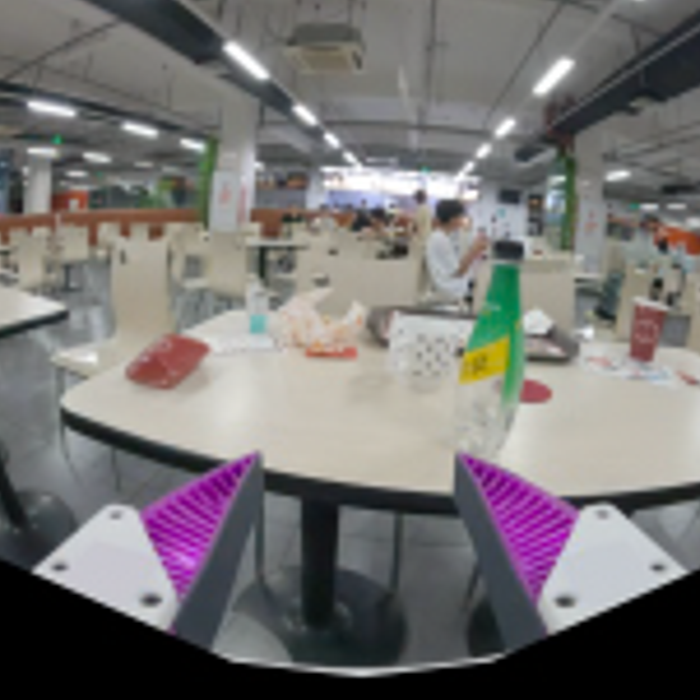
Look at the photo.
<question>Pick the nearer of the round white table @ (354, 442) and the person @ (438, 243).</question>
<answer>The round white table is nearer the lens.</answer>
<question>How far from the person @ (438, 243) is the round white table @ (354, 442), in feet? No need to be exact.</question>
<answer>Best guess: 8ft.</answer>
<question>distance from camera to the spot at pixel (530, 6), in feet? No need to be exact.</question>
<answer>I'd say 9ft.</answer>
